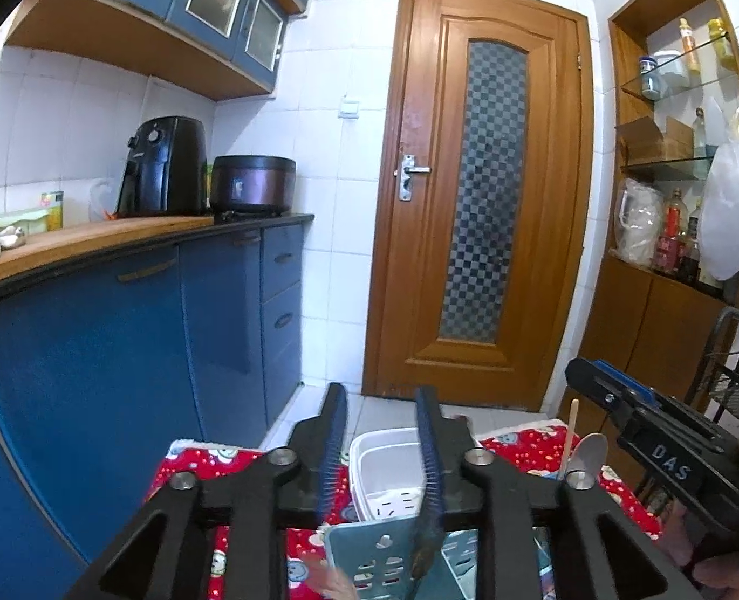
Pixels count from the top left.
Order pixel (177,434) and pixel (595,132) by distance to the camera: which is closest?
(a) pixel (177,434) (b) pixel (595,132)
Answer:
a
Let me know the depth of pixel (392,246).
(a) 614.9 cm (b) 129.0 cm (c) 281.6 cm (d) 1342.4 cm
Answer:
b
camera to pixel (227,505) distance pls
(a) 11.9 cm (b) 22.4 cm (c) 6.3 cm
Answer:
c
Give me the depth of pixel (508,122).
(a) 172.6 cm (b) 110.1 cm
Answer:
b
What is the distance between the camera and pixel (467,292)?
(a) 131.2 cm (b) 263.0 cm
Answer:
a
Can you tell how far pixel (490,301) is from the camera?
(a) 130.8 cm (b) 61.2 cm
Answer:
a
